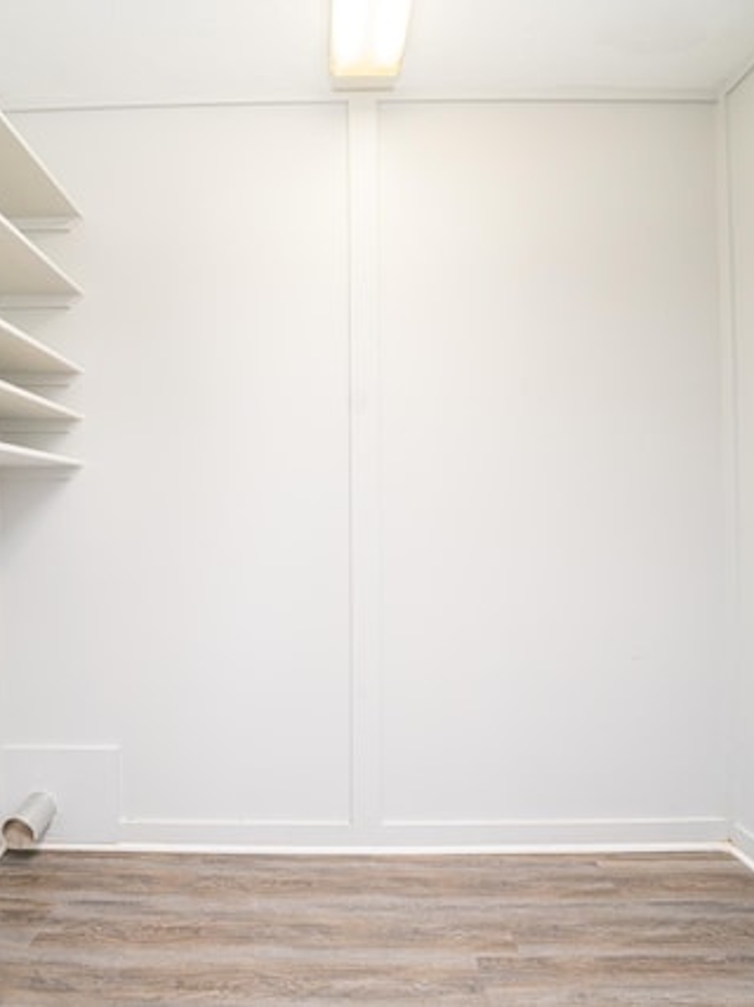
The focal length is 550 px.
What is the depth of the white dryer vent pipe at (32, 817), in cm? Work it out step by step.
Edge pixels: (54, 798), (6, 848)
True span ≈ 21.3 cm
Span in pixels = √((54 - 6)² + (848 - 798)²) = 69 px
Depth = focal length · true span / span in pixels = 550 · 21.3 / 69 = 169.8 cm
